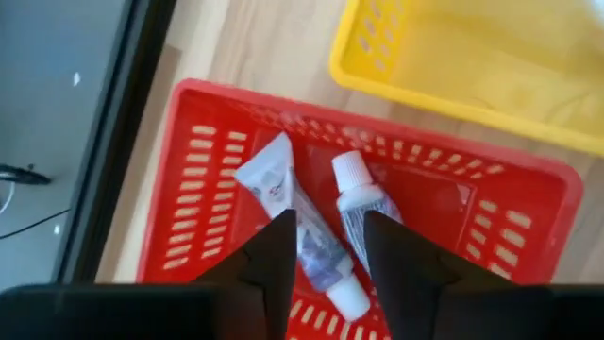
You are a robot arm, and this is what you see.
Please give the horizontal and the vertical move that line up the jaws with the red basket at pixel 528,189. I need it in millimetres. No need to be exact. Right by 70 millimeters, up by 13 millimeters
